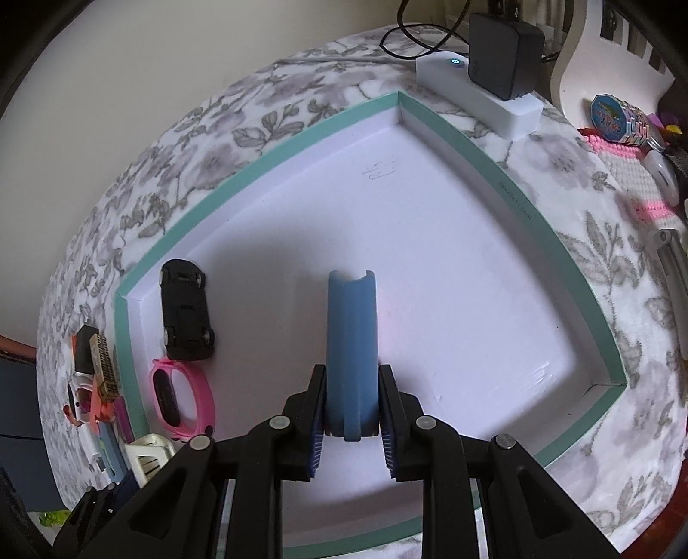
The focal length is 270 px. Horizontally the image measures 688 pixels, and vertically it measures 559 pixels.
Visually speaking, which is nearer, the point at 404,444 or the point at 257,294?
the point at 404,444

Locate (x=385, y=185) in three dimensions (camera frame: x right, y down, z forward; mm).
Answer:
(24, -76, 157)

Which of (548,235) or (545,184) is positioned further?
(545,184)

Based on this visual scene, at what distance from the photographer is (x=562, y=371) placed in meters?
0.106

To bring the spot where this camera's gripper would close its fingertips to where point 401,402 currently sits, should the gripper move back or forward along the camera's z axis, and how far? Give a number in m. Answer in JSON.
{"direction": "back", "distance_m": 0.041}

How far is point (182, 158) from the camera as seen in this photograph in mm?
240

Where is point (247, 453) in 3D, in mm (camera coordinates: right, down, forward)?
(-28, 41, 60)

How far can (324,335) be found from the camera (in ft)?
0.470

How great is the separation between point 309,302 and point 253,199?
95mm

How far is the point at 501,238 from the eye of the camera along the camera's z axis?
13.2 centimetres

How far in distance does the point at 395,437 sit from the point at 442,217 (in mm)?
122

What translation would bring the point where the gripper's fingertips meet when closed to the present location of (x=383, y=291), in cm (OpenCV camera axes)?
(1.7, -4.3, 1.2)

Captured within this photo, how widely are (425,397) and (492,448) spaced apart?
6.2 cm

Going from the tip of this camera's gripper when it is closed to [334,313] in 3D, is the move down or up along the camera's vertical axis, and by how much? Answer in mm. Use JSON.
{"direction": "up", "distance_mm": 33}

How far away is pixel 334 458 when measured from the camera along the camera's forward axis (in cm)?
12.6

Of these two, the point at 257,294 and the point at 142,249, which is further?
the point at 142,249

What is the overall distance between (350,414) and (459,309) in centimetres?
7.8

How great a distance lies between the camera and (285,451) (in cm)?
6.8

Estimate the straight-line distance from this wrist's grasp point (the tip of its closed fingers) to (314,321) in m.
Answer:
0.037

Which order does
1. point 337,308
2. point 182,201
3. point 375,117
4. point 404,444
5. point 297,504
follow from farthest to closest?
point 182,201 > point 375,117 > point 297,504 > point 337,308 > point 404,444

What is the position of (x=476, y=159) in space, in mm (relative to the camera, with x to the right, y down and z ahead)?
(74, -83, 125)

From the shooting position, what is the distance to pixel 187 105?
280mm

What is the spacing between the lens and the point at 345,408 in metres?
0.091

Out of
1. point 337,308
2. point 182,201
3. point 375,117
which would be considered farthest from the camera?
point 182,201

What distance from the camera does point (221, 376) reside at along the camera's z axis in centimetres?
15.3

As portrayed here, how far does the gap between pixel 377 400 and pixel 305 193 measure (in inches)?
5.56

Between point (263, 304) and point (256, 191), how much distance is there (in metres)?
0.086
